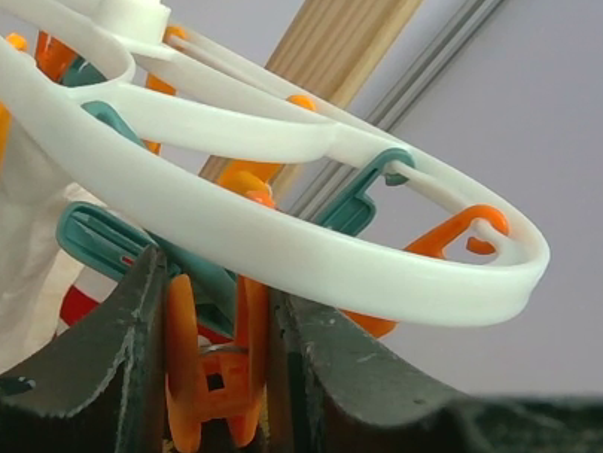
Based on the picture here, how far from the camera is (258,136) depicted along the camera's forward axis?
161 millimetres

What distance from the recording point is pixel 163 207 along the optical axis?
0.105m

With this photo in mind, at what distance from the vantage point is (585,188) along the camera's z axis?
75.6 cm

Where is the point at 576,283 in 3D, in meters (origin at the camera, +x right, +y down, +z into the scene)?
(0.302, 0.062, 0.766)

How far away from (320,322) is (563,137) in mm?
741

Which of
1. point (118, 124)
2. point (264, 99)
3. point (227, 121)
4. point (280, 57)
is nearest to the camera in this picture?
point (118, 124)

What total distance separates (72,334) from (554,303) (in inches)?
30.14

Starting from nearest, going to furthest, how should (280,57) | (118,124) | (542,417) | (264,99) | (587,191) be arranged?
(542,417) < (118,124) < (264,99) < (280,57) < (587,191)

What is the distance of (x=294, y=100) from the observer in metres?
0.214

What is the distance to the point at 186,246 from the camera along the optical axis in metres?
0.107

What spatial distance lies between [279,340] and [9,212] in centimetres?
9.4

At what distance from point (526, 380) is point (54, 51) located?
0.731m

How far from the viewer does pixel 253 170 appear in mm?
181

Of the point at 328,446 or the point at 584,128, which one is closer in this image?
the point at 328,446

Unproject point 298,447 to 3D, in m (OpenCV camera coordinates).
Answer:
(-0.001, 0.030, 0.089)

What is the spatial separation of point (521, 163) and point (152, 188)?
759 millimetres

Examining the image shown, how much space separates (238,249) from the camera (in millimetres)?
106

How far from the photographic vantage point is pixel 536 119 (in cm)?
79.2

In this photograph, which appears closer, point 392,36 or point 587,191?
point 392,36

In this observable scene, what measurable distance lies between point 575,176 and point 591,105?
0.266 ft

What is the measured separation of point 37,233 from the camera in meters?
0.165

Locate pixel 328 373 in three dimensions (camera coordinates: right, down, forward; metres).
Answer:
(0.003, 0.017, 0.080)
